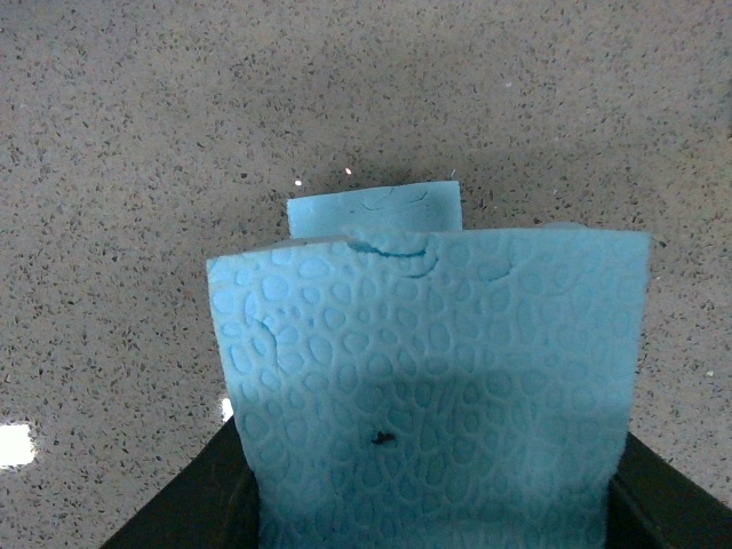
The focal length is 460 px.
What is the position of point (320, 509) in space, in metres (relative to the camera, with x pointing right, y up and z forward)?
(-0.007, -0.033, 0.066)

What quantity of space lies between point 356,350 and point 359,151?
0.17 m

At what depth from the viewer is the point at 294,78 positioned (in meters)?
0.22

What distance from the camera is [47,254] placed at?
0.683ft

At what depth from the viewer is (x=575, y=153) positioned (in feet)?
0.73

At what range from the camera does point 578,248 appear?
6.3cm

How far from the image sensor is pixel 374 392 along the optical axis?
0.212 ft

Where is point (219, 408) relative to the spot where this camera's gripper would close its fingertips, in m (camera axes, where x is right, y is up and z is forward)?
(-0.078, -0.041, 0.109)

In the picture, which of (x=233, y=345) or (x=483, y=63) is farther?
(x=483, y=63)

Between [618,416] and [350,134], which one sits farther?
[350,134]

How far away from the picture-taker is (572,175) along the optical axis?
22.2 centimetres

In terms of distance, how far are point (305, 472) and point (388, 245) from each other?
0.04m

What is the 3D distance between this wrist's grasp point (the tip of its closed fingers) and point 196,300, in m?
0.14

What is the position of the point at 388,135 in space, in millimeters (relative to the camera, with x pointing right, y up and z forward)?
(11, 70, 218)

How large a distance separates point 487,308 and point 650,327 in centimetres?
20.0

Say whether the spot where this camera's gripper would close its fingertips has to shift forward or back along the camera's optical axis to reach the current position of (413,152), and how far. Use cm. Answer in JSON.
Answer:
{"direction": "forward", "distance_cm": 11.7}

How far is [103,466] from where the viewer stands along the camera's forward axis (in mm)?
207

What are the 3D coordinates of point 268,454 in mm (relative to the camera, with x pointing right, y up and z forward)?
(-14, -25, 66)

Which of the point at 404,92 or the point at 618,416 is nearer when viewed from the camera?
the point at 618,416

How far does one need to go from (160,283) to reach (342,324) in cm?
17.3

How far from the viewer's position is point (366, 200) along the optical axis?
16.2 centimetres

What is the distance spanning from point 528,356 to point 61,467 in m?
0.23

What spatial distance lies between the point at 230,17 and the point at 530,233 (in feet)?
0.70

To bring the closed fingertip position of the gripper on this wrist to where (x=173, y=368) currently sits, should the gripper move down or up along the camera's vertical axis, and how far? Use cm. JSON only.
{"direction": "down", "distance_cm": 2.2}

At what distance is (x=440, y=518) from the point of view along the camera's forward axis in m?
0.07
